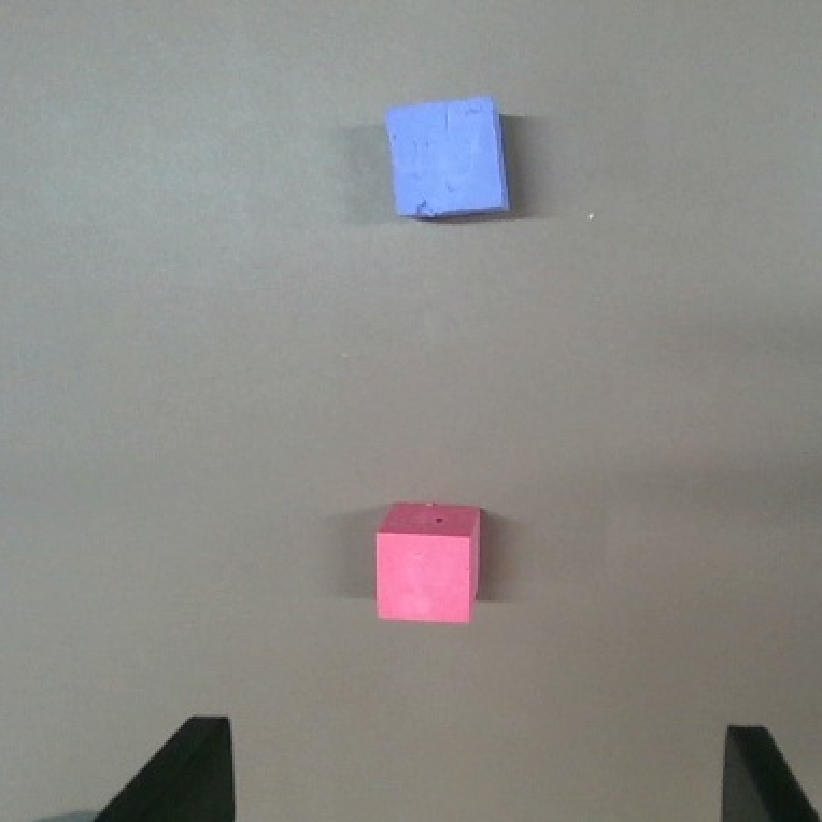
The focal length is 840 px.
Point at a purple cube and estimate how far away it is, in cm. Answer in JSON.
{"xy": [446, 160], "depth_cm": 46.6}
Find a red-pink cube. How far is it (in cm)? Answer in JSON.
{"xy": [424, 562], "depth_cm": 52.6}
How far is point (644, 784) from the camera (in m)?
0.627
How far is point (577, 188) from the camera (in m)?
0.521
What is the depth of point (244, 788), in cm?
63.9
